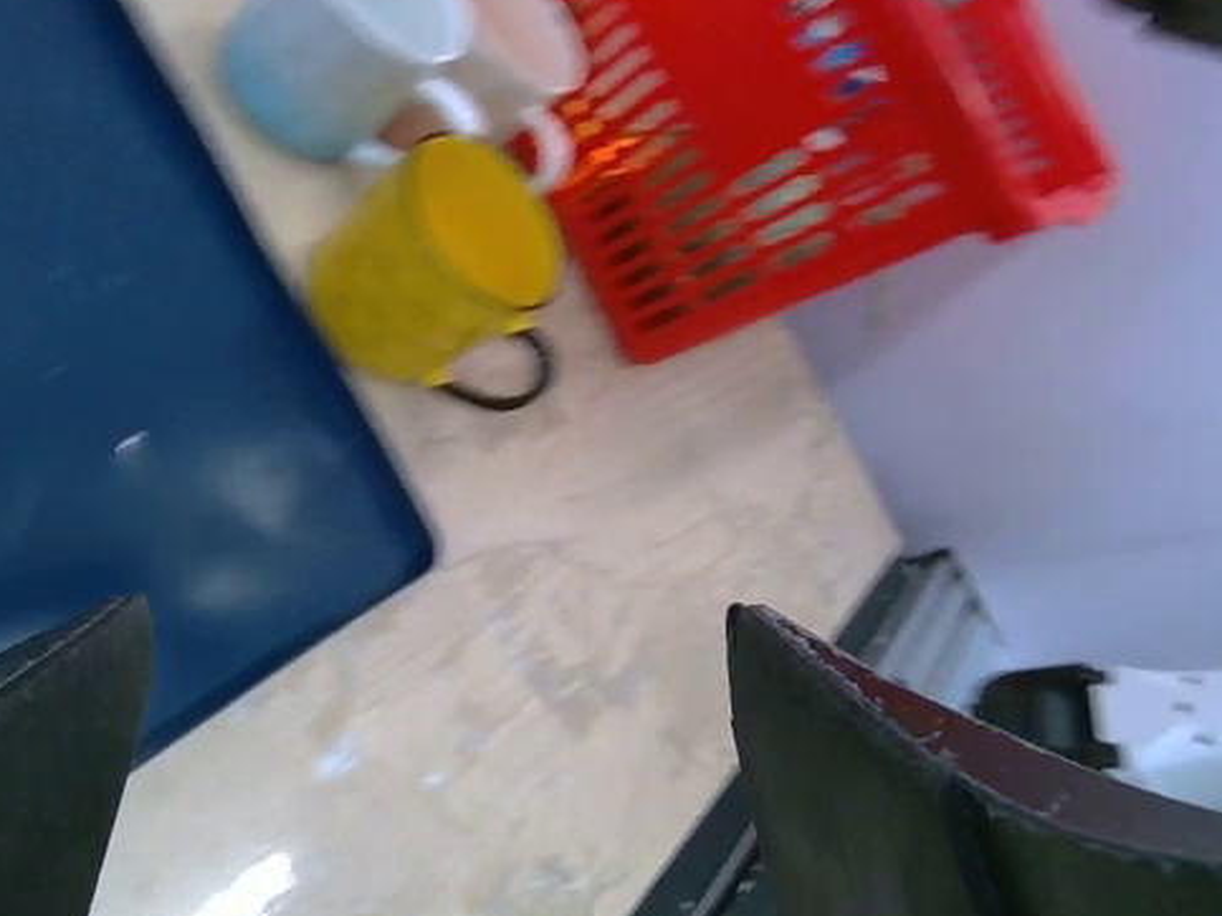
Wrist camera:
[request] gripper aperture needed for the mug at 441,264?
a: 4.2 cm
b: 6.5 cm
c: 9.9 cm
d: 2.8 cm
[reply] c
[request] What distance is the blue tray from the camera at?
a: 34.9 cm
b: 24.6 cm
[reply] a
[request] Need depth of the mug at 441,264 from the camera.
a: 26.1 cm
b: 60.6 cm
c: 39.8 cm
[reply] c
[request] Could you work out the distance between the mug at 441,264 and the blue tray at 13,365?
a: 23.8 cm
b: 16.4 cm
c: 34.5 cm
d: 49.9 cm
[reply] b
